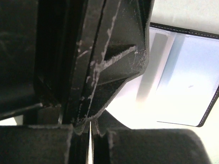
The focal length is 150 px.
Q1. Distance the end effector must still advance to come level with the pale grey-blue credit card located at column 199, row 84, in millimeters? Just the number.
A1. 22

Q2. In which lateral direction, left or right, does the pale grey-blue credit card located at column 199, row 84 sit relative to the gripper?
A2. right

